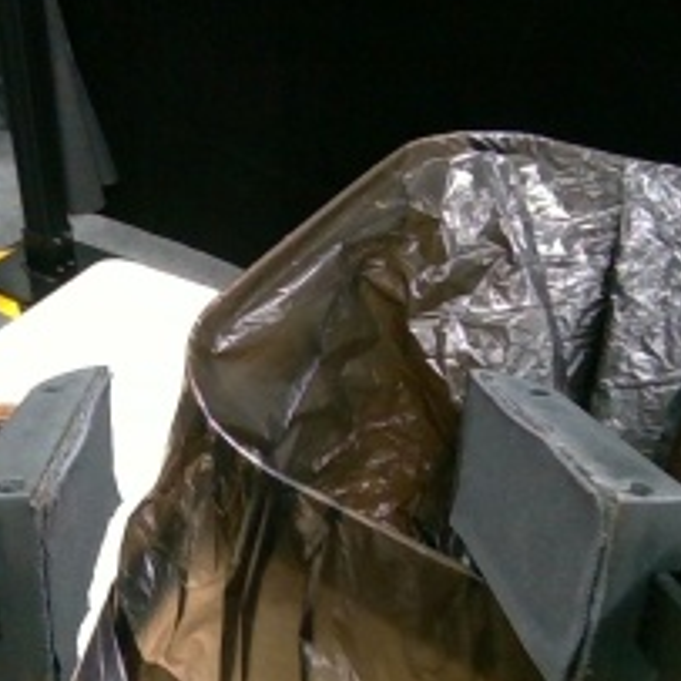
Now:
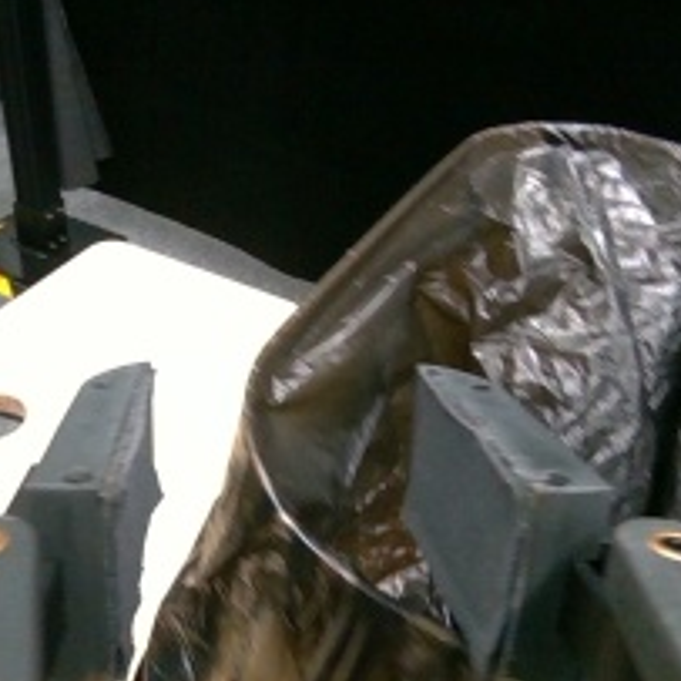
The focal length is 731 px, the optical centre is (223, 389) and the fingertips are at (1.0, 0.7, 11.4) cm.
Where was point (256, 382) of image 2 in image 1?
[199, 333]
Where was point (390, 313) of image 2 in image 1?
[322, 286]
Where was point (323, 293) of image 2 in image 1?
[262, 268]
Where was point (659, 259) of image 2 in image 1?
[572, 247]
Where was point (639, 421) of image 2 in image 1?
[553, 384]
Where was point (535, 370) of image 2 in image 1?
[463, 342]
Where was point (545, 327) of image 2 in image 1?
[471, 304]
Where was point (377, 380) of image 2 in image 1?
[312, 342]
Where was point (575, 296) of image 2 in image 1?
[496, 278]
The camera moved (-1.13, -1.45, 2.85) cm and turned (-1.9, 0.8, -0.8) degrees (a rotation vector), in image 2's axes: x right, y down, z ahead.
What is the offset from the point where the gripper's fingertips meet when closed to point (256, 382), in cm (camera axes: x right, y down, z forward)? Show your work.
Match in image 1: (199, 333)
Lens distortion: small
Without the rotation = (199, 333) rotated by (1.9, -0.8, 0.8) degrees = (190, 308)
Shift in y = 308 - 382 = -74 px
Pixels from centre = 308 - 389 = -81 px
Depth = (focal length × move down - pixels from centre × move ahead) / shift = (731 × (-1.45) - (-81) × 2.85) / (-74) = (-1059.95 - (-230.85)) / (-74) = -829.1 / (-74) = 11.2 cm
Right of the camera = (x - centre x) × depth / focal length = (256 - 223) × 11.2 / 731 = 0.5 cm
Down from the camera = (y - centre y) × depth / focal length = (382 - 389) × 11.2 / 731 = -0.1 cm
From the fingertips = (right, down, depth) - fingertips = (0.5, -0.1, 11.2) - (1.0, 0.7, 11.4) = (-0.5, -0.8, -0.2) cm
Between the fingers? yes
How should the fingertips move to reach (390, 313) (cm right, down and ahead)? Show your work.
Match in image 1: (322, 286)
Lens distortion: small
Without the rotation = (322, 286) rotated by (1.9, -0.8, 0.8) degrees = (314, 263)
Shift in x = 314 - 390 = -76 px
Pixels from centre = 314 - 223 = 91 px
Depth = (focal length × move right - pixels from centre × move ahead) / shift = (731 × (-1.13) - 91 × 2.85) / (-76) = (-826.03 - 259.35) / (-76) = -1085.38 / (-76) = 14.3 cm
Right of the camera = (x - centre x) × depth / focal length = (390 - 223) × 14.3 / 731 = 3.3 cm
Down from the camera = (y - centre y) × depth / focal length = (313 - 389) × 14.3 / 731 = -1.5 cm
From the fingertips = (right, down, depth) - fingertips = (3.3, -1.5, 14.3) - (1.0, 0.7, 11.4) = (2.3, -2.2, 2.9) cm
Between the fingers? no
